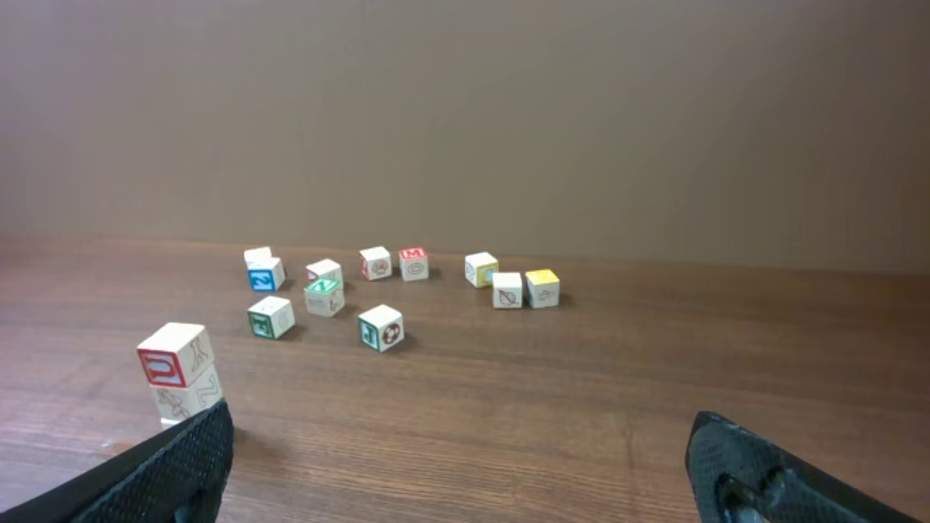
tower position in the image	(x=179, y=374)
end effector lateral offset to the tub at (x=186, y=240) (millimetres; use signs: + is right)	can't see any tub
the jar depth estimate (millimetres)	not in frame
